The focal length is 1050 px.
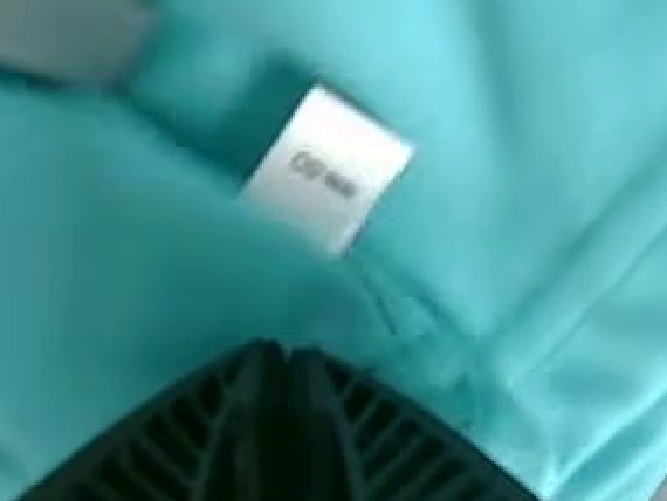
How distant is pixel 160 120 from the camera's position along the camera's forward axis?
137 millimetres

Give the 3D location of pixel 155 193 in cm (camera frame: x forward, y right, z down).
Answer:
(13.3, -2.2, -0.7)

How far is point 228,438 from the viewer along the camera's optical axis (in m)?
0.111

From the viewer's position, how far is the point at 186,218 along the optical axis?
0.134m

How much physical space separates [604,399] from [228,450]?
4.7cm

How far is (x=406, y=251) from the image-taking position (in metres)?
0.133

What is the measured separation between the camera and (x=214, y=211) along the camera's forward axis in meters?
0.134

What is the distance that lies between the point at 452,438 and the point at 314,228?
0.121 feet

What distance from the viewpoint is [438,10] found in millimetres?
131

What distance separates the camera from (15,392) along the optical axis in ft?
0.446

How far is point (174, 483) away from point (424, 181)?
5.0 cm

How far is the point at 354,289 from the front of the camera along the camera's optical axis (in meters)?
0.134

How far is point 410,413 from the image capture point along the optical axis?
0.111 meters

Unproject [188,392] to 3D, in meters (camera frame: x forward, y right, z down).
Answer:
(0.115, -0.015, 0.015)

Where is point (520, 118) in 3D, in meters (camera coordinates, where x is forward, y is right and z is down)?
(0.130, 0.023, -0.017)

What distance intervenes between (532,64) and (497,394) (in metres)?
0.041

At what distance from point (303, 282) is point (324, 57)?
28 millimetres
